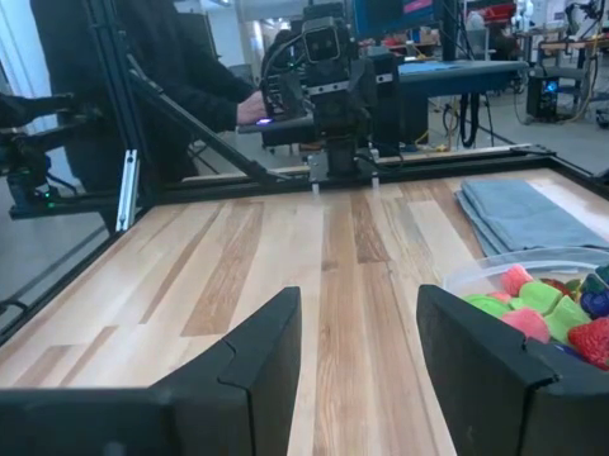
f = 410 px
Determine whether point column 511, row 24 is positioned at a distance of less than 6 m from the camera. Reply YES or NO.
YES
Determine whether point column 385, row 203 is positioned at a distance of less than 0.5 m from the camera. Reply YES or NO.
NO
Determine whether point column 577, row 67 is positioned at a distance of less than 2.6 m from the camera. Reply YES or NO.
NO
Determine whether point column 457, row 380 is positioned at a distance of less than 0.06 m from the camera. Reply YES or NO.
NO
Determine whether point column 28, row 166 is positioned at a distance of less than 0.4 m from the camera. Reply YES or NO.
NO
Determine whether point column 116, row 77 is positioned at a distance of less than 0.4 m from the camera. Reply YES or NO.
NO
